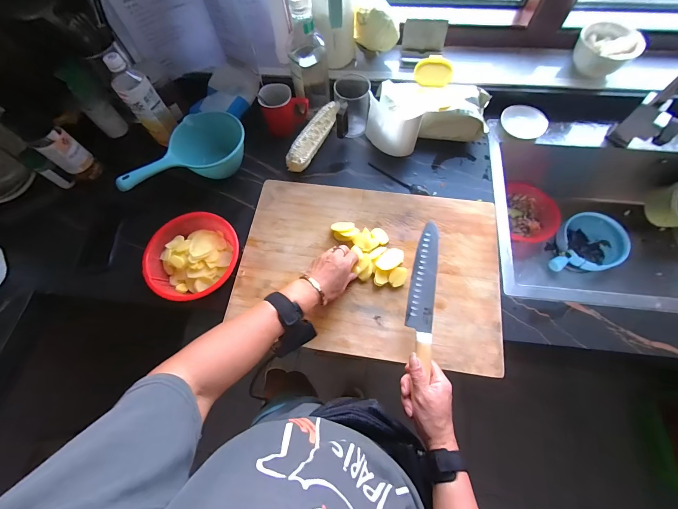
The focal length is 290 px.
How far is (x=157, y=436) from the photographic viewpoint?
9.30 inches

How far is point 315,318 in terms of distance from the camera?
0.538 metres

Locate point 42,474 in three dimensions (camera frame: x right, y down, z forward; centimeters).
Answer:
(-18.7, 13.9, 18.5)

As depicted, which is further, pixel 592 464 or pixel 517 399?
pixel 517 399

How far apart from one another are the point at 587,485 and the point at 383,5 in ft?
6.790

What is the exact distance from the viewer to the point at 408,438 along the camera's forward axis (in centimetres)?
43.5

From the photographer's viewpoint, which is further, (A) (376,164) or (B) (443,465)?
(A) (376,164)

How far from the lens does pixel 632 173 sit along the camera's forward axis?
0.769 m

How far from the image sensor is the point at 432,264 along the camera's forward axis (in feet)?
1.640

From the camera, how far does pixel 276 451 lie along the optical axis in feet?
1.014

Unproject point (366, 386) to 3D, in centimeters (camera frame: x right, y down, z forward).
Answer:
(11.2, 53.5, 119.4)

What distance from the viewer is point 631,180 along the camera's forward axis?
77.9cm

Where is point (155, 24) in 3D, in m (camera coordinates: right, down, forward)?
(-0.398, -0.496, 0.634)

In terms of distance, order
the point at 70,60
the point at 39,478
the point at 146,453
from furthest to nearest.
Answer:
the point at 70,60 → the point at 146,453 → the point at 39,478

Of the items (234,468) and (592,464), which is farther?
(592,464)

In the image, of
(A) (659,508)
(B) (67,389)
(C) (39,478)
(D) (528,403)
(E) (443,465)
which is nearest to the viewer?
(C) (39,478)

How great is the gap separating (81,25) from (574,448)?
239.0cm

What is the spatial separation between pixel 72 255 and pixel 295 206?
47.8cm

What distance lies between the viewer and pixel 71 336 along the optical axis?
581 millimetres

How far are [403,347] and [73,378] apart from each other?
63.0 cm

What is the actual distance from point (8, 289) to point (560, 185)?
1.410 m

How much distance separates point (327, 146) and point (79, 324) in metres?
0.653

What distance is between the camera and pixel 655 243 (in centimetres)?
81.0
